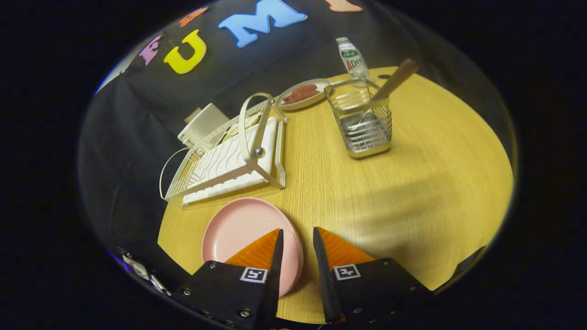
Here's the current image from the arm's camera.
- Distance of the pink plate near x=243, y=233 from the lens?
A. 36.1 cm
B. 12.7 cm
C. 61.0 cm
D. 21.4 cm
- D. 21.4 cm
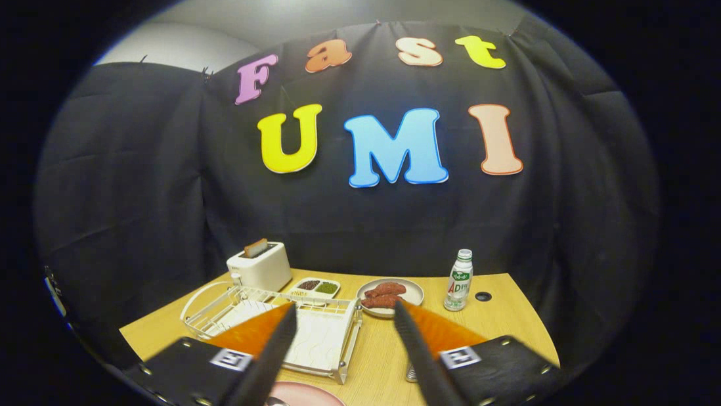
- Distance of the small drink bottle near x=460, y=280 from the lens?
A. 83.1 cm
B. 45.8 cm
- B. 45.8 cm
